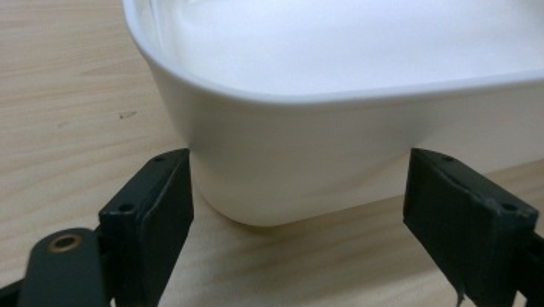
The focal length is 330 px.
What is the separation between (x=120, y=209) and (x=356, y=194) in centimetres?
8.9

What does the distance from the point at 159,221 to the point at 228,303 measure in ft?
0.244

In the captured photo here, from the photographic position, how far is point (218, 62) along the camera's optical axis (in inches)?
7.71

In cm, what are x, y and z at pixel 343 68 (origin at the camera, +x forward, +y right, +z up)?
(19.9, 4.3, 5.2)

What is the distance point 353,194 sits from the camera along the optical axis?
12.8 cm

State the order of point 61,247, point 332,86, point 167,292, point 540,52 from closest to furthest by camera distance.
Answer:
point 61,247, point 167,292, point 332,86, point 540,52

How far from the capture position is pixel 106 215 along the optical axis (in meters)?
0.065

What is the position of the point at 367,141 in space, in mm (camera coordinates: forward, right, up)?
(89, 26, 3)

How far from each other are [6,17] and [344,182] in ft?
0.810

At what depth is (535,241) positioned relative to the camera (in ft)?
0.218

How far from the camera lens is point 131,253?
67mm

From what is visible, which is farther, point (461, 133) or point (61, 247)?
point (461, 133)

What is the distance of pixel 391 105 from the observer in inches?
3.09

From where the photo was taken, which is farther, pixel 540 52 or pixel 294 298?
pixel 540 52

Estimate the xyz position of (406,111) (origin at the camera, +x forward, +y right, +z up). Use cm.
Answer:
(8.2, 3.4, 1.1)

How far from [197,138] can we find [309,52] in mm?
138

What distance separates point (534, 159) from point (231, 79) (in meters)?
0.164

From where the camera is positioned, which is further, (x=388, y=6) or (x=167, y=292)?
(x=388, y=6)

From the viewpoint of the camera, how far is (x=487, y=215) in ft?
0.221

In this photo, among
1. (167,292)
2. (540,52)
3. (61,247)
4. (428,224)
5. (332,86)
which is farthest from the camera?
(540,52)

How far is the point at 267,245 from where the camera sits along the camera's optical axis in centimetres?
14.6

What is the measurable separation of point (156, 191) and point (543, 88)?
0.345 feet

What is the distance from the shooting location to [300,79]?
0.193 m
